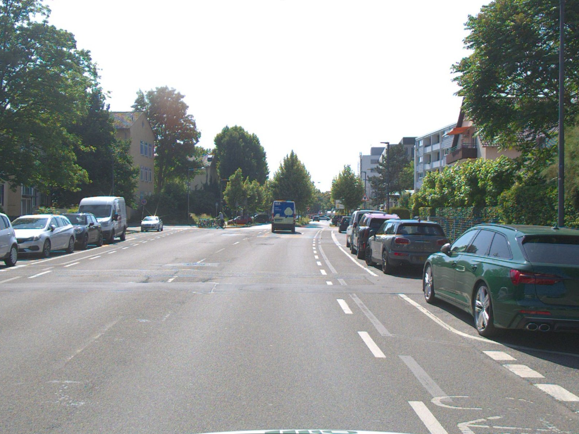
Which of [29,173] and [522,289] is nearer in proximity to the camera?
[522,289]

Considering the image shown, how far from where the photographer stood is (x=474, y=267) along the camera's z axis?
8.60m

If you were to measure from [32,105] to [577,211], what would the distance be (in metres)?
30.5

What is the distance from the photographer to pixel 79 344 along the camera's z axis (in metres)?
6.58

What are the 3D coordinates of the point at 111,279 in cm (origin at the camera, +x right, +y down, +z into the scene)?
(-397, 133, 1297)

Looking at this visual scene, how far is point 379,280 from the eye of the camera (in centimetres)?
1350

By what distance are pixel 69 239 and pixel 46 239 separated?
2.55 m

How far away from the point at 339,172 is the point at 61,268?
216 feet

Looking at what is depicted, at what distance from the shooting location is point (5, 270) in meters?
14.9

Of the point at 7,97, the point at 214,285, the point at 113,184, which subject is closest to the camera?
the point at 214,285

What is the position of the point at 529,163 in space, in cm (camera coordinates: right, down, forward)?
(935, -200, 2293)

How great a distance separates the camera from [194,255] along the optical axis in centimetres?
2001

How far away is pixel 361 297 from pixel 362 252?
428 inches

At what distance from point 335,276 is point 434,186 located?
1953 centimetres

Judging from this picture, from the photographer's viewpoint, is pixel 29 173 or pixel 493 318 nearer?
pixel 493 318

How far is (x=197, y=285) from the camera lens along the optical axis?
1195 centimetres

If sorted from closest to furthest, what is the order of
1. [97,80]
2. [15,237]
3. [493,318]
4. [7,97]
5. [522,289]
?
[522,289]
[493,318]
[15,237]
[7,97]
[97,80]

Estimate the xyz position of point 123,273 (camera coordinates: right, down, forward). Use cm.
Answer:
(-410, 132, 1438)

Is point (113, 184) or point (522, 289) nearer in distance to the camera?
point (522, 289)

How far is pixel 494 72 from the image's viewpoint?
2019 centimetres

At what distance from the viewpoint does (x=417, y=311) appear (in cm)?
929

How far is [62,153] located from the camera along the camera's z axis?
3866 centimetres

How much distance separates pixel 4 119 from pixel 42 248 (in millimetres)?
16817
